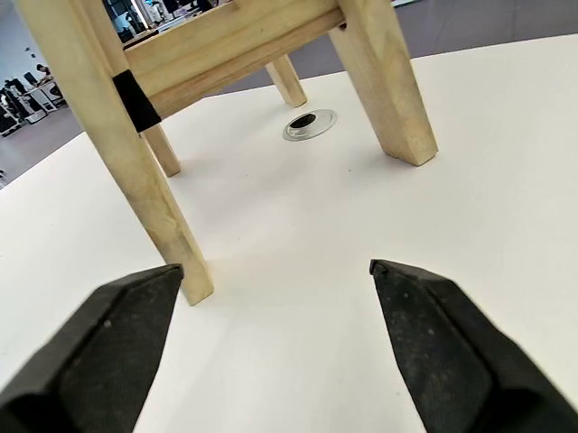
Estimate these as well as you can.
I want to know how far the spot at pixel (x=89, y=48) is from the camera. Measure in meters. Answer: 0.112m.
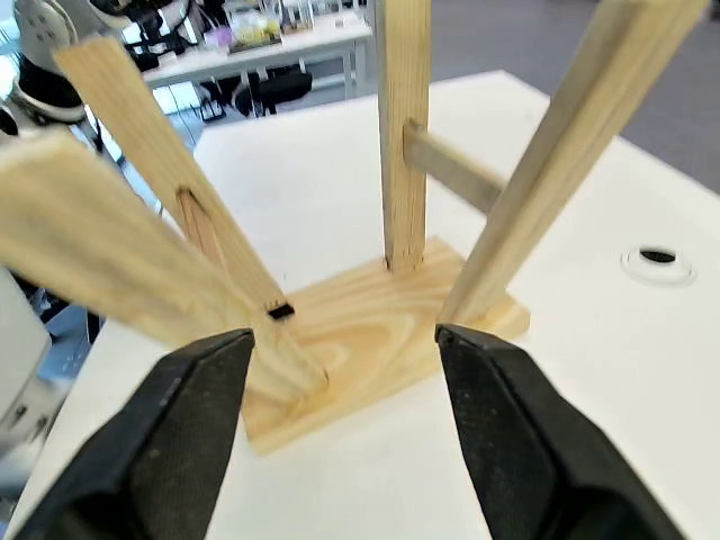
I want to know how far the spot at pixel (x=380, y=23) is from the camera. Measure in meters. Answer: 0.194m.
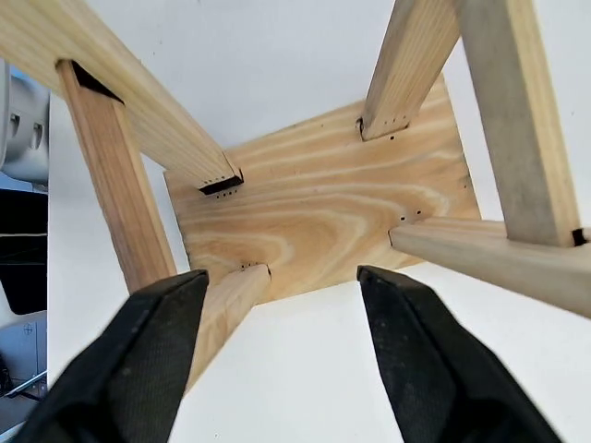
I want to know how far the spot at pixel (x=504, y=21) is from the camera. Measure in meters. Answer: 0.080m.
